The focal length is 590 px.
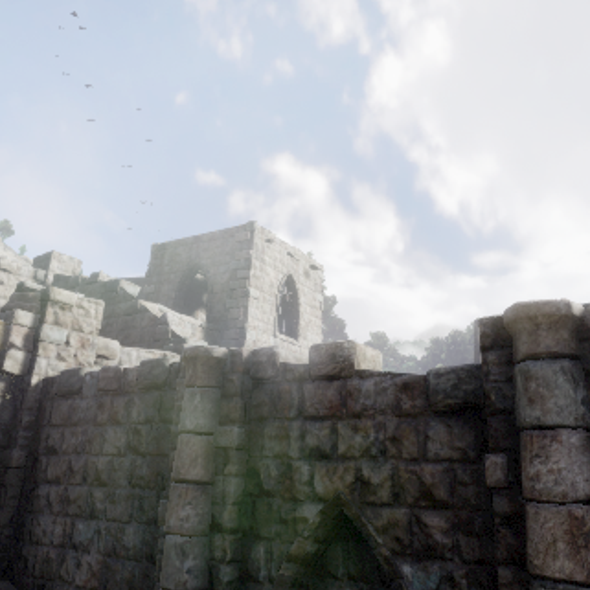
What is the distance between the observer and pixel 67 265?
2279 centimetres

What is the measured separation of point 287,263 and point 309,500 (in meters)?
19.9

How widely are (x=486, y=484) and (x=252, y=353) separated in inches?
145

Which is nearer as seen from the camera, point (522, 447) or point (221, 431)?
point (522, 447)

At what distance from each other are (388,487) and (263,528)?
72.4 inches

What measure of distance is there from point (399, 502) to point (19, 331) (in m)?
8.20

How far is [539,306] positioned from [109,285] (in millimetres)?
16371

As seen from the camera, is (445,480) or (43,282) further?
(43,282)

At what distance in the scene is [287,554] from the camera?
7.25m

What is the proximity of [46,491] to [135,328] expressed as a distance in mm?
8184

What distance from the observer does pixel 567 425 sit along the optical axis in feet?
17.5

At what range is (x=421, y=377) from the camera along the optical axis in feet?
22.3

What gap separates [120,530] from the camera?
9.14 meters

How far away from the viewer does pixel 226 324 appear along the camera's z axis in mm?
24080

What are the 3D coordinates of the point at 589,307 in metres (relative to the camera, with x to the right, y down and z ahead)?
(2.84, 0.11, 5.68)

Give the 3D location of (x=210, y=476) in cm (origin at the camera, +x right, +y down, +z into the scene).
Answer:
(-110, 235, 792)

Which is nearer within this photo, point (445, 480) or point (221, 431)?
point (445, 480)

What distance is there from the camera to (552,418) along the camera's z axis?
538 centimetres

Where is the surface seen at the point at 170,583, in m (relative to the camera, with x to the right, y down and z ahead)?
(-1.53, 3.52, 7.55)

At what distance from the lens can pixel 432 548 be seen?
626 cm

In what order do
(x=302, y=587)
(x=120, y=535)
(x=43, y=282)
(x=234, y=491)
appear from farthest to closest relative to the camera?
1. (x=43, y=282)
2. (x=120, y=535)
3. (x=234, y=491)
4. (x=302, y=587)

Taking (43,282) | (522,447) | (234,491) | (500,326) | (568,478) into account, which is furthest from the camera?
(43,282)

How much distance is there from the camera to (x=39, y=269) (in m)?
22.1
